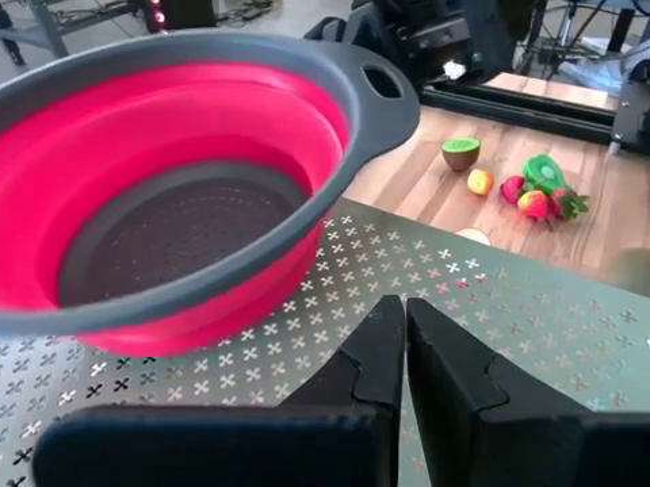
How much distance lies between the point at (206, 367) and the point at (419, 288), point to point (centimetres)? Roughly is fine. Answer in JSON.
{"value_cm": 11}
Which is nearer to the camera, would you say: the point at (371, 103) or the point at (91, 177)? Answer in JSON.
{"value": "point at (371, 103)"}
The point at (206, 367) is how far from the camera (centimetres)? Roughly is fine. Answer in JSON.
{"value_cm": 20}
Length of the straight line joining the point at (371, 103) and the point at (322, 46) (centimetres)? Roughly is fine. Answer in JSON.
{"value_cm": 7}
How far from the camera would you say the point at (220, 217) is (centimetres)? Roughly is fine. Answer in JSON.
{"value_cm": 25}
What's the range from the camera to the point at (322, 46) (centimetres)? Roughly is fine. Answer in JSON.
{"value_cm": 25}
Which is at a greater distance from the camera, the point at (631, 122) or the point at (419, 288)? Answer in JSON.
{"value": "point at (631, 122)"}
